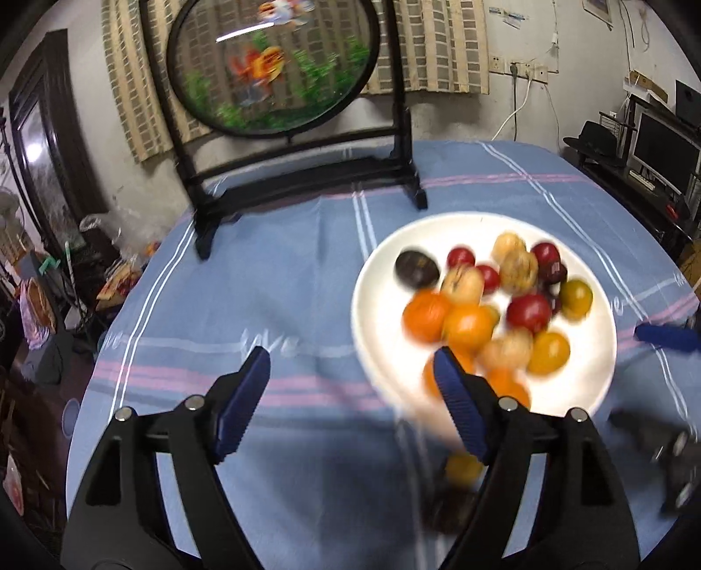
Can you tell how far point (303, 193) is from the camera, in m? about 0.408 m
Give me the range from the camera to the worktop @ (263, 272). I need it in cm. about 31.2 cm
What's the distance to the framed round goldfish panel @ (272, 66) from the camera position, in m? about 0.269 m
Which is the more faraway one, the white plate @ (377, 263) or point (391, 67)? point (391, 67)
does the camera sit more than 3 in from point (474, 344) yes
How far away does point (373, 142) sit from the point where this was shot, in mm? about 979 mm
